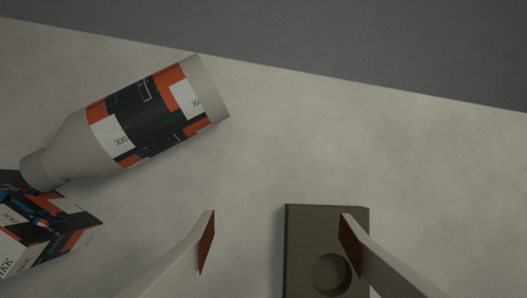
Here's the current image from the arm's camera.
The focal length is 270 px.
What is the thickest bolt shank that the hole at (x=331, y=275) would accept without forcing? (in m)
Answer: approximately 0.03 metres
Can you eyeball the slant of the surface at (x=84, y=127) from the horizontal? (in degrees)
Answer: approximately 9 degrees
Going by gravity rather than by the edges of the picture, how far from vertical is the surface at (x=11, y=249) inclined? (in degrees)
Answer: approximately 90 degrees
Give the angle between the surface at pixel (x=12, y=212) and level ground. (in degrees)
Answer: approximately 90 degrees
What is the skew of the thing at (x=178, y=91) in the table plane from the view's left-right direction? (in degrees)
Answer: approximately 29 degrees
